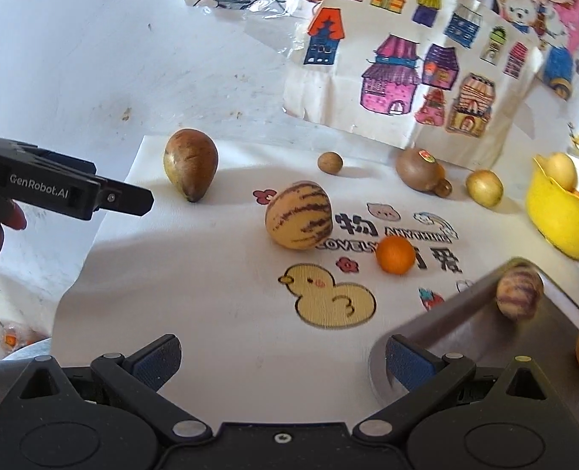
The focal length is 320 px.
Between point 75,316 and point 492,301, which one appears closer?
point 75,316

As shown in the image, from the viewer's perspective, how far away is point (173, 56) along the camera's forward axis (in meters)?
0.325

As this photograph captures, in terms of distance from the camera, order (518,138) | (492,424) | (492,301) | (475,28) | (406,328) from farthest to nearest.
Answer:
(518,138), (475,28), (492,301), (406,328), (492,424)

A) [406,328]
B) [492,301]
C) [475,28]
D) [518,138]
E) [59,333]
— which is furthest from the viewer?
[518,138]

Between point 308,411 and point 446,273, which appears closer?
point 308,411

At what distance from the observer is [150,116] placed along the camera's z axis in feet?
1.206

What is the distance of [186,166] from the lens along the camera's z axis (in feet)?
0.855

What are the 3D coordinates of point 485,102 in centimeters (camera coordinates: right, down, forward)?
(29.6, -20.7, 38.4)

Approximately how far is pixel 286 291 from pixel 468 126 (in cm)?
39.0

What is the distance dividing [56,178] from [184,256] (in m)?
0.114

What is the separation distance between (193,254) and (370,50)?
12.59 inches

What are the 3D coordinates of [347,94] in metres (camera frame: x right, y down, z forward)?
(0.074, -0.180, 0.375)

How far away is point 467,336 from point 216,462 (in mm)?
231

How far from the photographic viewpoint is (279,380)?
16.3cm

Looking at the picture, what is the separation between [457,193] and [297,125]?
0.258 m

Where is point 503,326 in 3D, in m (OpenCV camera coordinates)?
(0.192, 0.078, 0.229)

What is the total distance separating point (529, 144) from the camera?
434mm

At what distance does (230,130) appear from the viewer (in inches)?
15.64

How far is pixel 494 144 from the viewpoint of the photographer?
1.408 ft

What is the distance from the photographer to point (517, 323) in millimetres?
235

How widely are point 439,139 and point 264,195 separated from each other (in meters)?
0.285

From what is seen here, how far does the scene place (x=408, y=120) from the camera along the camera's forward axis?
396 mm

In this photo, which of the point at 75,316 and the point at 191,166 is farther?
the point at 191,166
